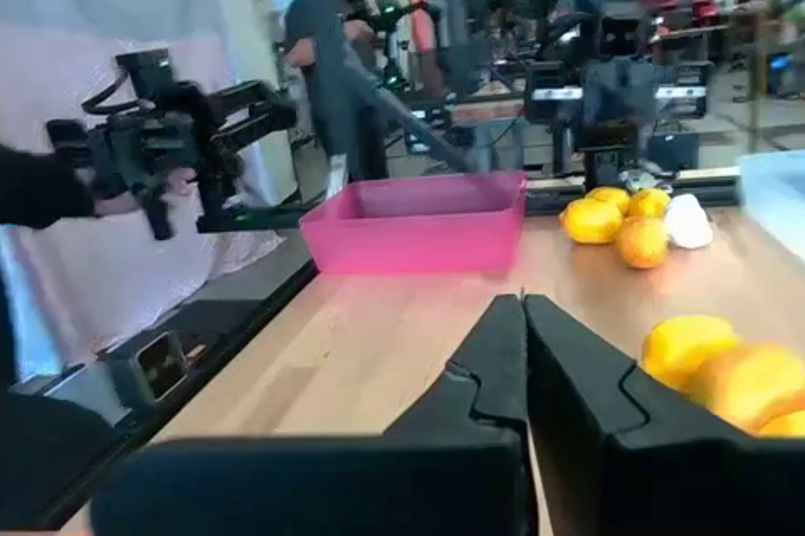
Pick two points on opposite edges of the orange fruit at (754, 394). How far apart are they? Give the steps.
True size ≈ 4.1 cm
Opposite edges: (733, 349), (767, 422)
Apparent size = √((767 − 733)² + (422 − 349)²) = 81 px
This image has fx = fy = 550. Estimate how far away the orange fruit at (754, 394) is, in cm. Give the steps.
Distance from the camera = focal length × true size ÷ apparent size = 550 × 4.1 ÷ 81 = 27.8 cm
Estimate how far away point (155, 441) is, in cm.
36.5
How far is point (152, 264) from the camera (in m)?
2.04
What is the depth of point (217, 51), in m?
2.36
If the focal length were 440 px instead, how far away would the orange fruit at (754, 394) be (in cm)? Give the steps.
Distance from the camera = focal length × true size ÷ apparent size = 440 × 4.1 ÷ 81 = 22.3 cm
